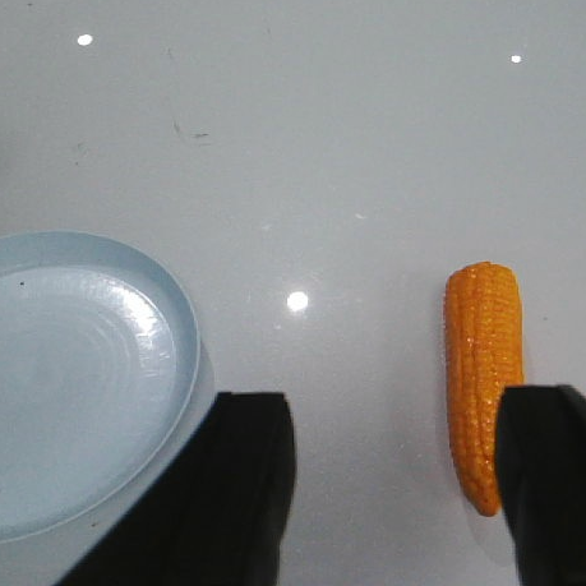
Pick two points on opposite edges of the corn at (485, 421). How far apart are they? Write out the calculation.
Actual size ≈ 13.5 cm
Endpoints: (482, 262), (487, 515)
Size in pixels = √((487 - 482)² + (515 - 262)²) = 253 px
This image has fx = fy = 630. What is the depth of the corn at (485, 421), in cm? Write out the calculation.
Distance from the camera = focal length × actual size / size in pixels = 630 × 13.5 / 253 = 33.6 cm
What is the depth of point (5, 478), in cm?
33.8
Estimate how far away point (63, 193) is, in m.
0.454
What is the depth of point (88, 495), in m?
0.332
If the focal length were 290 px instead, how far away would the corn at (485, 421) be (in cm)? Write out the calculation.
Distance from the camera = focal length × actual size / size in pixels = 290 × 13.5 / 253 = 15.5 cm
